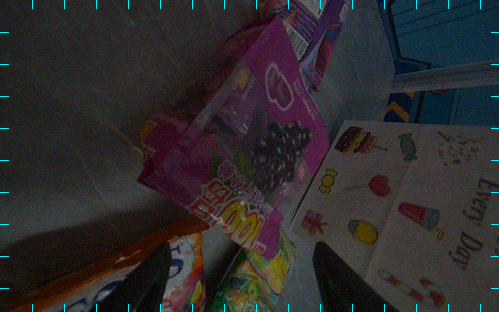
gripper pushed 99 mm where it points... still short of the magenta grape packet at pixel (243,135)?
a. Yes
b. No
b
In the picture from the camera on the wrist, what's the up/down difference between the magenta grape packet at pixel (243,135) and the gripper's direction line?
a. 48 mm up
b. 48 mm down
a
